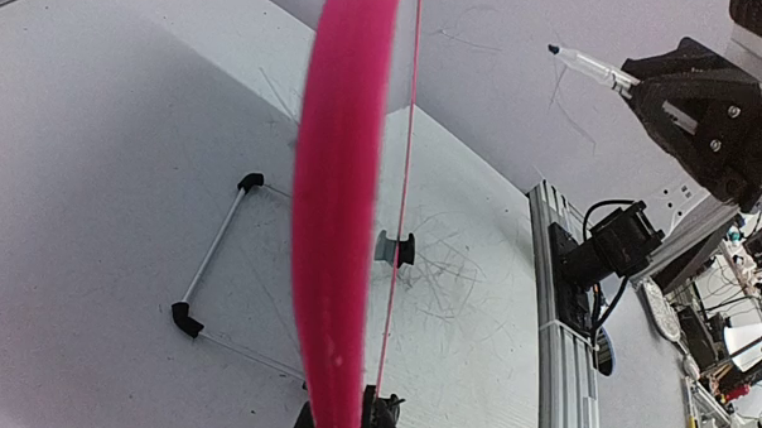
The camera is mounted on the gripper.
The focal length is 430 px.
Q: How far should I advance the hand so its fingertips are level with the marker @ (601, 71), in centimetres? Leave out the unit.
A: 10.8
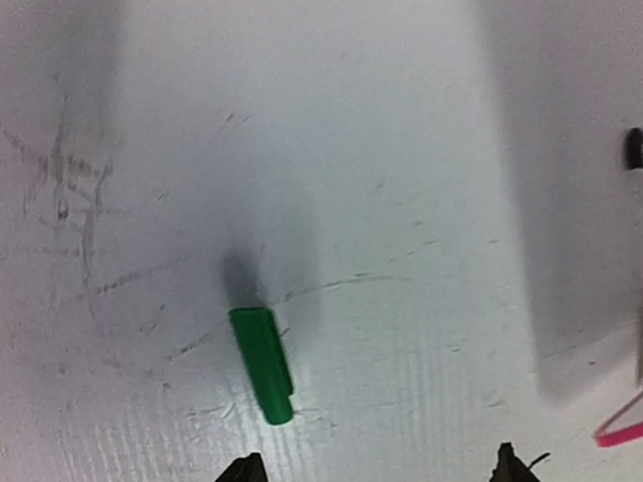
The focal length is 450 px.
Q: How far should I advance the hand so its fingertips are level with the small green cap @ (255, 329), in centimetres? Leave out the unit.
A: 5.0
